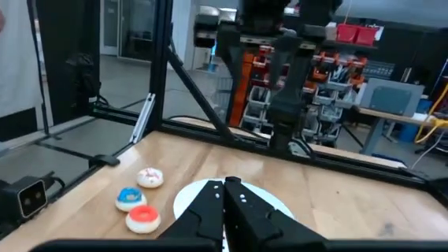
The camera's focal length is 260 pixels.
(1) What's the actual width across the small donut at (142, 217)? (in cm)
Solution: 4.8cm or so.
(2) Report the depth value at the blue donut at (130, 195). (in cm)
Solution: Approximately 41.5cm.
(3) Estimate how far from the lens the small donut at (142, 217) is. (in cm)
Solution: 36.8cm or so.
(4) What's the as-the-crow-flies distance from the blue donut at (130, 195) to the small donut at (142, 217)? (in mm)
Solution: Best guess: 61mm.
